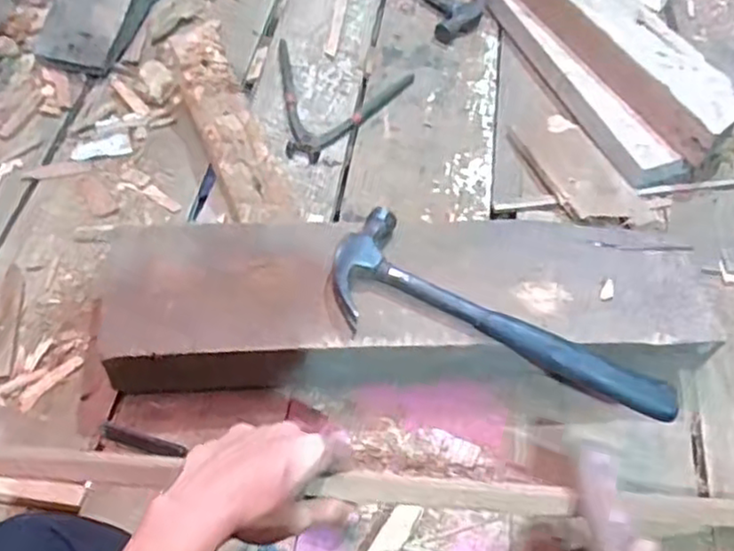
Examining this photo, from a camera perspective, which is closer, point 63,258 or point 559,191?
point 63,258

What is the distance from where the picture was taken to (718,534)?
644 millimetres

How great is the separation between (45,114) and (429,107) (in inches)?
19.35

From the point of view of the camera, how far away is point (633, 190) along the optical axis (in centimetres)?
84.1

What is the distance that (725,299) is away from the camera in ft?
2.613

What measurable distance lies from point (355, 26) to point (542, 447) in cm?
66.4

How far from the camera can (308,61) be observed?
972 mm

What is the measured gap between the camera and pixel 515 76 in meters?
0.987

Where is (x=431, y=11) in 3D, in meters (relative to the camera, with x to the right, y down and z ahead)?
(0.098, -0.402, 1.063)

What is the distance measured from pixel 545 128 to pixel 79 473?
703 mm

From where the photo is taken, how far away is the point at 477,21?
1.057m

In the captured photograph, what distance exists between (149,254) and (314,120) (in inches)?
13.08

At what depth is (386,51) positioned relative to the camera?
1000mm

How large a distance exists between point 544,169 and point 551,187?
2.8cm

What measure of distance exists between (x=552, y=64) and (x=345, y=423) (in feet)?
1.959

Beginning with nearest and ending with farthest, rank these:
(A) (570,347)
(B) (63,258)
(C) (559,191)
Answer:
(A) (570,347), (B) (63,258), (C) (559,191)

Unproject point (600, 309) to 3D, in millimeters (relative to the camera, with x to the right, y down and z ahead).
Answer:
(222, 33, 665)

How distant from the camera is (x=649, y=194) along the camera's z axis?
2.923ft

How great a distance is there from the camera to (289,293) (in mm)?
642

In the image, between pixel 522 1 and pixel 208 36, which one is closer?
pixel 208 36

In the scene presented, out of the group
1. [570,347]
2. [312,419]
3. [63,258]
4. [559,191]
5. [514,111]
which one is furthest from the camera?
[514,111]

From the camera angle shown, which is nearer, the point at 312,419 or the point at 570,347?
the point at 570,347

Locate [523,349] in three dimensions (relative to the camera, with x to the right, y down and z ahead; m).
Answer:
(0.140, 0.066, 0.624)
